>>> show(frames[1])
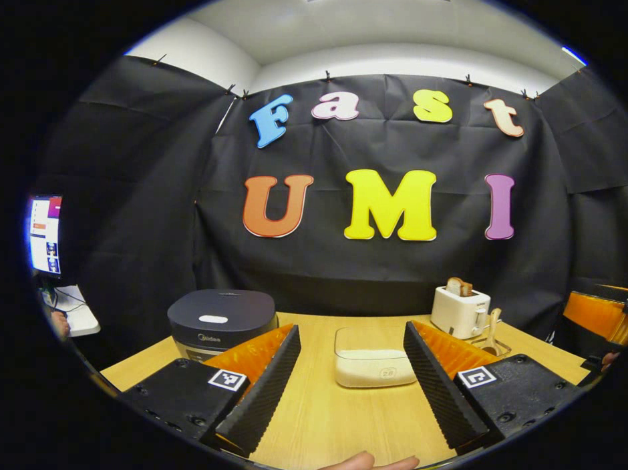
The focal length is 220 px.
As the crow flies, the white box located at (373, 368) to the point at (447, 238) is 21 inches.
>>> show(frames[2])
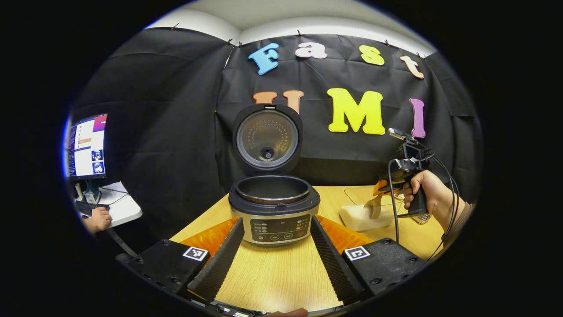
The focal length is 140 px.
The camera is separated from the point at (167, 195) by 23 inches.
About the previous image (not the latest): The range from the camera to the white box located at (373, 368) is 12 inches.
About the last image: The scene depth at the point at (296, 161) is 17 inches.
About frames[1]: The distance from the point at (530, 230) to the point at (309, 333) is 33 inches.
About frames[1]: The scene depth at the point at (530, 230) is 17 inches.
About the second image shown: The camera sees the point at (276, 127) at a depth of 16 inches.
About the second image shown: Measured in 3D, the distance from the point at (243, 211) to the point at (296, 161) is 10 inches.
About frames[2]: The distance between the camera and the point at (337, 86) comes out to 24 inches.
